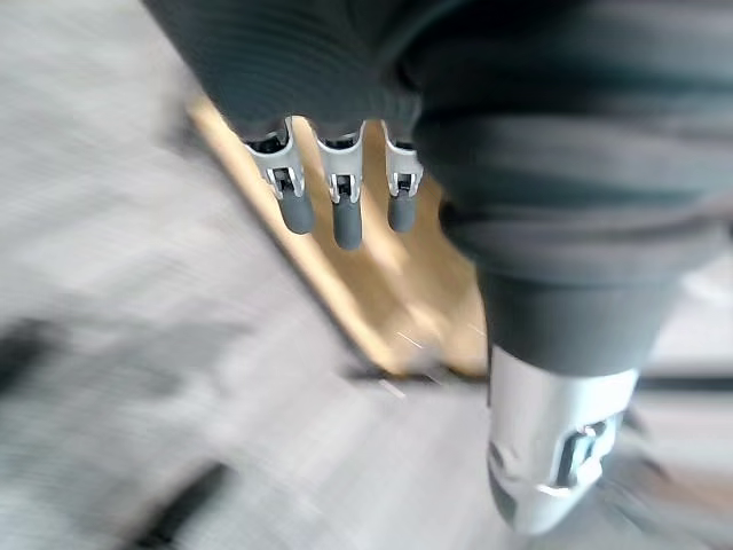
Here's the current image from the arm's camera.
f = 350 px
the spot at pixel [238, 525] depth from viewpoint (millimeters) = 527
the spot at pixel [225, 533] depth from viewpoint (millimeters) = 514
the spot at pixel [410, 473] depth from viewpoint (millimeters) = 750
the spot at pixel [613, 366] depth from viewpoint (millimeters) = 61
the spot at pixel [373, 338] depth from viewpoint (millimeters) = 612
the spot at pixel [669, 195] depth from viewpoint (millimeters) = 47
